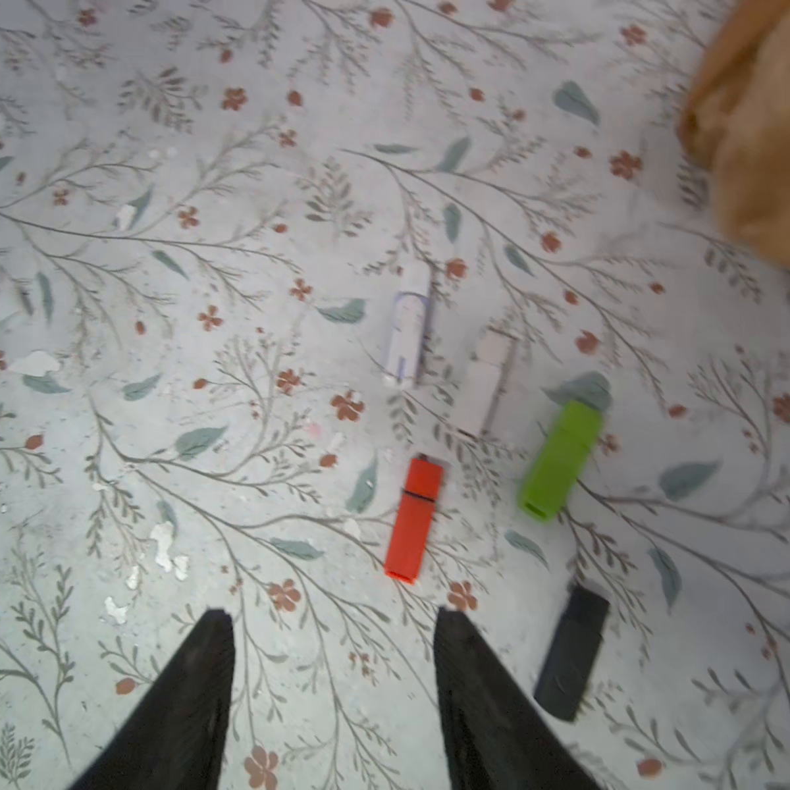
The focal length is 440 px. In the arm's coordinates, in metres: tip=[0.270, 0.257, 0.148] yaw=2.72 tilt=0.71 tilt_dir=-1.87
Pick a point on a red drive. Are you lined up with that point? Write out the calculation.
Red drive: at (406, 550)
Where the gripper would land, going straight down: (362, 560)
Offset right in the picture ≈ 0.022 m
Offset up in the picture ≈ 0.005 m
Picture right, in the arm's axes = (cos(yaw), sin(yaw)) = (cos(2.72), sin(2.72)) = (-0.912, 0.409)
Picture up, in the arm's axes = (-sin(yaw), cos(yaw)) = (-0.409, -0.912)
Move = offset right × picture right + offset up × picture up = 0.022 × (-0.912, 0.409) + 0.005 × (-0.409, -0.912) = (-0.022, 0.004) m
New position = tip + move = (0.270, 0.257) + (-0.022, 0.004) = (0.248, 0.261) m
Length of the move = √((-0.022)² + 0.004²) = 0.022 m
Lined up (within 0.02 m)? 0.022 ≥ 0.02, so no
